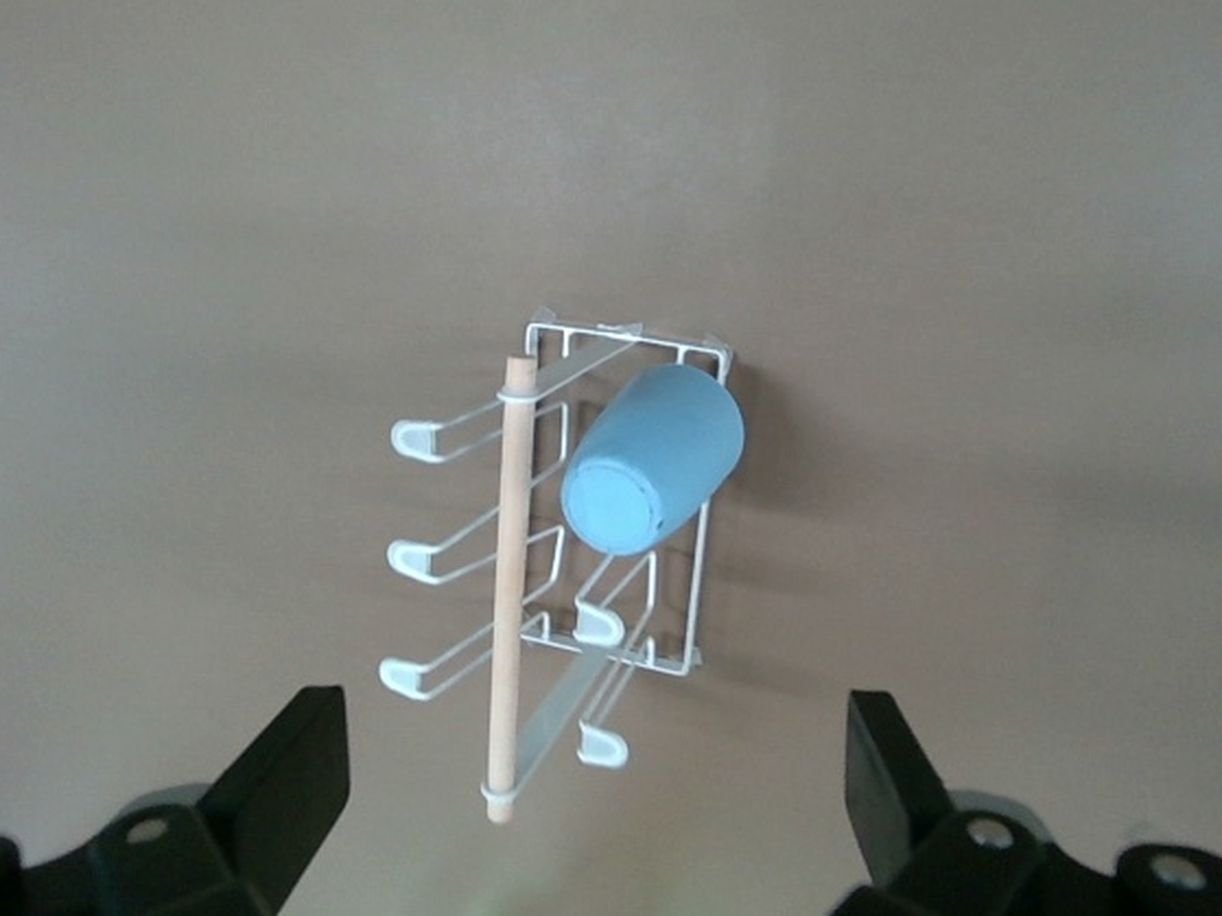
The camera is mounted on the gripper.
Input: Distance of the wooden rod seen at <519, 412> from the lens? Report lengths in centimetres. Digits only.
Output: 38.6
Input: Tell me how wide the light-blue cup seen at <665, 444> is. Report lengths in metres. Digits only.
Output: 0.068
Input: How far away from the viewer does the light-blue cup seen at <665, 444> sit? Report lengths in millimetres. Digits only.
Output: 411
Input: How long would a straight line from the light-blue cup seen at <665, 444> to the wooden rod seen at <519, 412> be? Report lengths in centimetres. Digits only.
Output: 7.3
